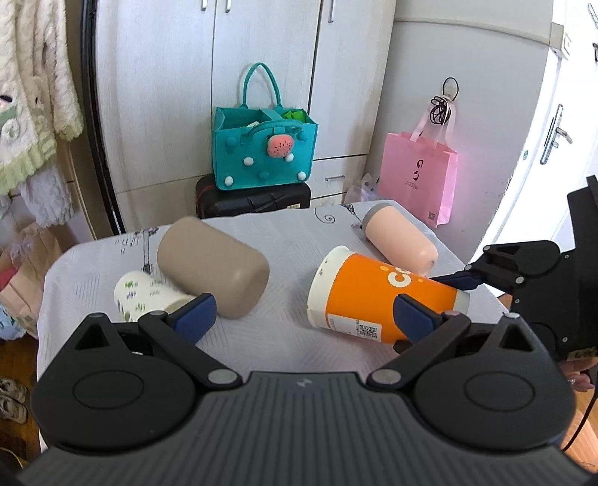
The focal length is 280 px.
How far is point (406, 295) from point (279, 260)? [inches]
~9.0in
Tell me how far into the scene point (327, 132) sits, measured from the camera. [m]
Roughly 1.013m.
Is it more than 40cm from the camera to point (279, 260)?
No.
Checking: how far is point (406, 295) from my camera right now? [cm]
13.4cm or so.
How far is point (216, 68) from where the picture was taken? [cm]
Somewhere near 68.1cm.
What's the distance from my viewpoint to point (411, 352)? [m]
0.068m from the camera.
